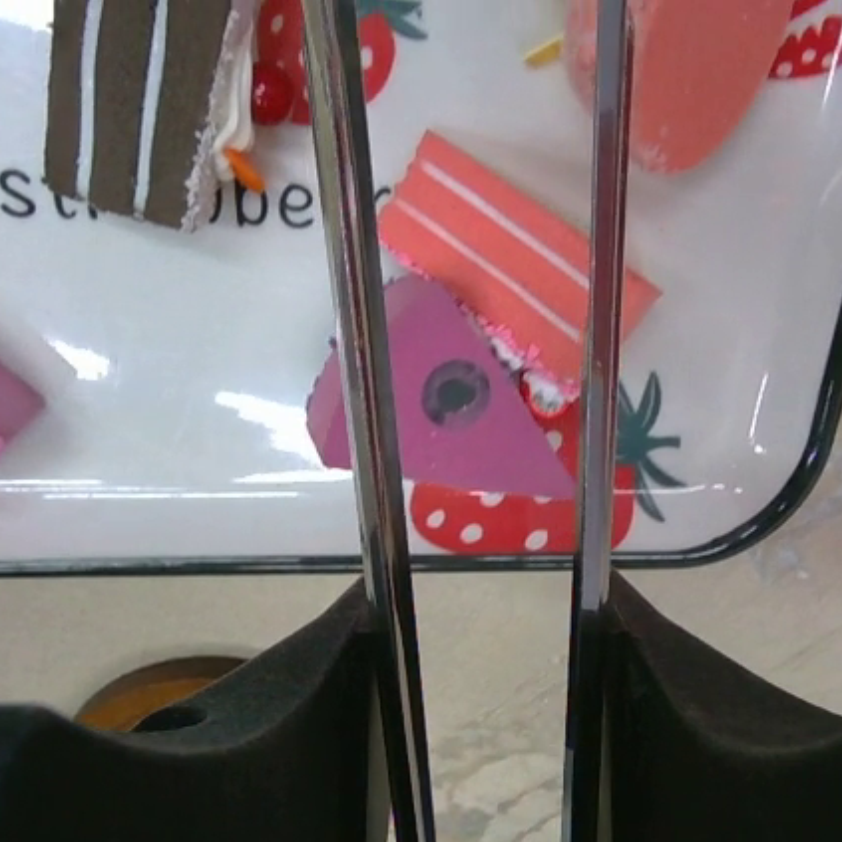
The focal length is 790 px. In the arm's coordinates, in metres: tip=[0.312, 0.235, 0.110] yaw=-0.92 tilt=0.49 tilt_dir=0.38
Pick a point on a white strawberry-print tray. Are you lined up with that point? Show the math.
White strawberry-print tray: pixel (172, 347)
Where the gripper would land: (462, 464)
Gap right in the image: about -0.075 m
Gap up in the image: about 0.023 m
Image right, in the arm's axes = (cos(yaw), sin(yaw)) = (cos(-0.92), sin(-0.92)) = (0.606, -0.796)
Image up, in the arm's axes = (-sin(yaw), cos(yaw)) = (0.796, 0.606)
Move = gap right * image right + gap up * image up = -0.075 * (0.606, -0.796) + 0.023 * (0.796, 0.606) = (-0.027, 0.074) m
New position = tip + move = (0.312, 0.235) + (-0.027, 0.074) = (0.285, 0.309) m
Length of the move = sqrt((-0.027)^2 + 0.074^2) = 0.079 m
Lined up (within 0.02 m)? 0.079 >= 0.02, so no
